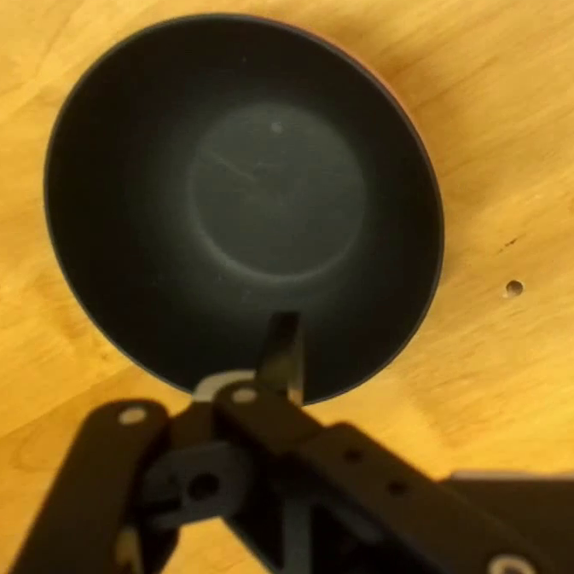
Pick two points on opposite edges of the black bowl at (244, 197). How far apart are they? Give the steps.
True size ≈ 18.0 cm
Edges: (45, 184), (442, 226)
Size in pixels = √((442 − 45)² + (226 − 184)²) = 399 px
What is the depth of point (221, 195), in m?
0.34
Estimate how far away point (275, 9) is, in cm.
29.9
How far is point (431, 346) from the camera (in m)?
0.37
